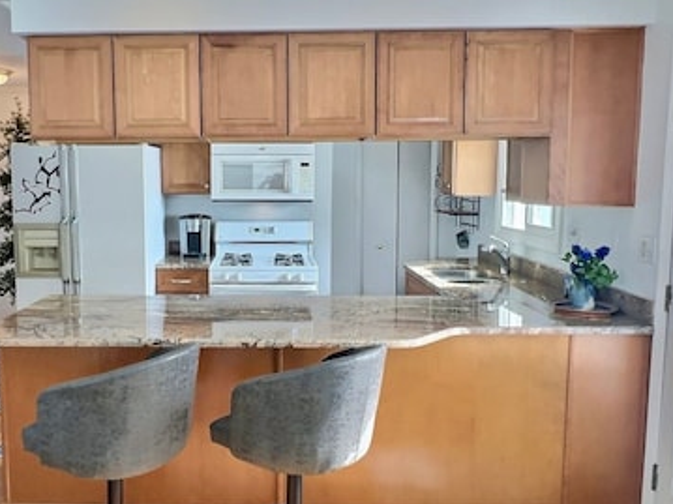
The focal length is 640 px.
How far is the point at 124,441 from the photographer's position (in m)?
1.94

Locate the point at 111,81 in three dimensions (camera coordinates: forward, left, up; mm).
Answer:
(2693, 996, 755)

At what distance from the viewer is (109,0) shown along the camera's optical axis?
8.59ft

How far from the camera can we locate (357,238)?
5.89 metres

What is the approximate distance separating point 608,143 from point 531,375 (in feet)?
3.48

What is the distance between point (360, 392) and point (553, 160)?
1.48 metres

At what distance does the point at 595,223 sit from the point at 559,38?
901 mm

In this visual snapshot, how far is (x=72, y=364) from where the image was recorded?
2531mm

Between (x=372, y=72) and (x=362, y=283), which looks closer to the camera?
(x=372, y=72)

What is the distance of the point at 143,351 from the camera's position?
254 cm

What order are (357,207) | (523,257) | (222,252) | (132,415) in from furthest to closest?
1. (357,207)
2. (222,252)
3. (523,257)
4. (132,415)

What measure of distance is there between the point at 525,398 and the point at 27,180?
356cm

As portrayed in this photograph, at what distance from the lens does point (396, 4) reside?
2.75 metres

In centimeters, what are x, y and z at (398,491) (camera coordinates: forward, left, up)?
(276, -25, -101)

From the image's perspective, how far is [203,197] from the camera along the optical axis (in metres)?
5.07

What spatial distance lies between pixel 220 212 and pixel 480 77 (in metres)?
2.78

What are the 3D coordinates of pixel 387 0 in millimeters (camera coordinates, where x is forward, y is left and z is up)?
(2745, -207, 1077)

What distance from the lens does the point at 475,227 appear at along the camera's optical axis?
5025 millimetres

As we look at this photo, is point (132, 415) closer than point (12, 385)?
Yes

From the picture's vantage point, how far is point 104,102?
2702 mm

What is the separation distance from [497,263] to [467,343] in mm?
1705

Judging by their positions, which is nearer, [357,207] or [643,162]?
[643,162]

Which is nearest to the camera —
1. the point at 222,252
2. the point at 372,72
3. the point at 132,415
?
the point at 132,415
